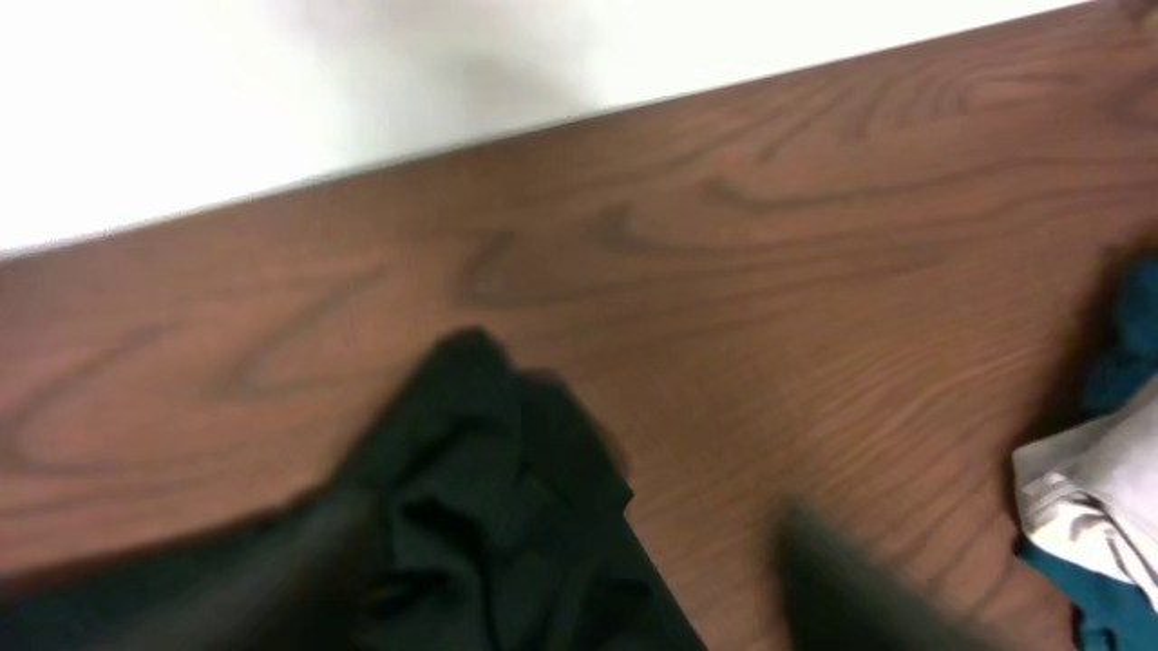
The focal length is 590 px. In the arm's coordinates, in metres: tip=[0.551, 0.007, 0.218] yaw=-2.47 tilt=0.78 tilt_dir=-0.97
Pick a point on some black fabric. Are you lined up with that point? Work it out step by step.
Black fabric: at (460, 548)
Going straight down, the gripper lands at: (543, 536)
Gap right in the image ~ -0.041 m
Gap up in the image ~ -0.005 m
Image right, in the arm's axes = (cos(yaw), sin(yaw)) = (cos(-2.47), sin(-2.47)) = (-0.783, -0.622)
Image up, in the arm's axes = (-sin(yaw), cos(yaw)) = (0.622, -0.783)
Move = gap right * image right + gap up * image up = -0.041 * (-0.783, -0.622) + (-0.005) * (0.622, -0.783) = (0.029, 0.029) m
Goal = tip + move = (0.551, 0.007) + (0.029, 0.029) = (0.580, 0.036) m
Distance to move = sqrt(0.029**2 + 0.029**2) = 0.041 m
Lined up (within 0.02 m)? 0.041 >= 0.02, so no
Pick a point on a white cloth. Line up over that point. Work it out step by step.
White cloth: at (1082, 471)
Going straight down, the gripper lands at: (543, 536)
Gap right in the image ~ 0.276 m
Gap up in the image ~ 0.034 m
Image right, in the arm's axes = (cos(yaw), sin(yaw)) = (cos(-2.47), sin(-2.47)) = (-0.783, -0.622)
Image up, in the arm's axes = (-sin(yaw), cos(yaw)) = (0.622, -0.783)
Move = gap right * image right + gap up * image up = 0.276 * (-0.783, -0.622) + 0.034 * (0.622, -0.783) = (-0.195, -0.198) m
Goal = tip + move = (0.551, 0.007) + (-0.195, -0.198) = (0.356, -0.191) m
Distance to move = sqrt((-0.195)**2 + (-0.198)**2) = 0.278 m
Already lined up (within 0.02 m)? 0.278 >= 0.02, so no
